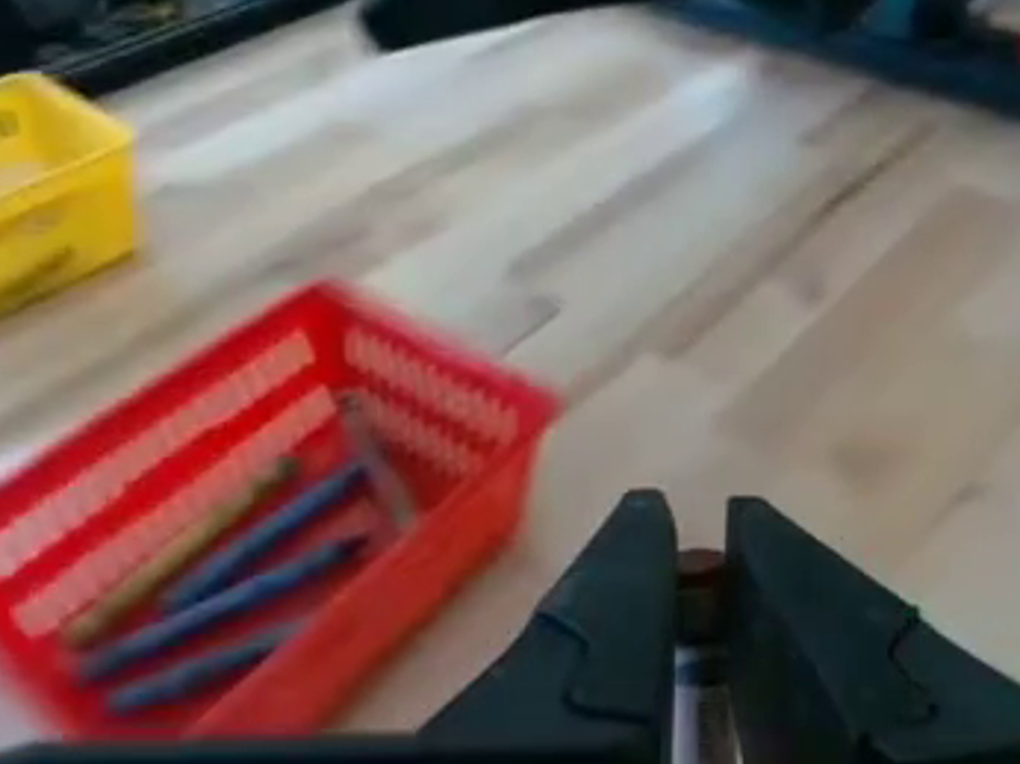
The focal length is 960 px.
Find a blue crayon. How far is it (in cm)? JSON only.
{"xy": [213, 573], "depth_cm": 30.2}
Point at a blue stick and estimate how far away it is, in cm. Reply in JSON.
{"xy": [142, 697], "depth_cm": 27.0}
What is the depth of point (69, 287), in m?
0.428
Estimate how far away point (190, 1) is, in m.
2.863
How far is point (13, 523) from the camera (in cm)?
27.2
